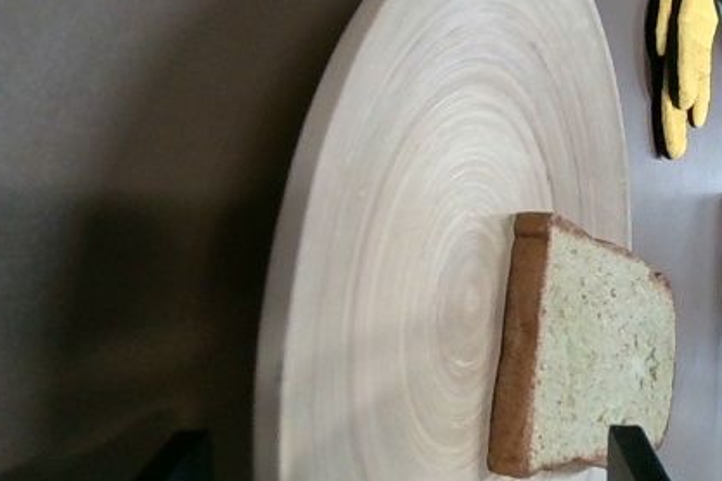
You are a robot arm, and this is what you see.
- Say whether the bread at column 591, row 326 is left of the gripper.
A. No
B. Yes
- A. No
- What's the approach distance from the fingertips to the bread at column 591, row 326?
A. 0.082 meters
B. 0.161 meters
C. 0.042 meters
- B. 0.161 meters
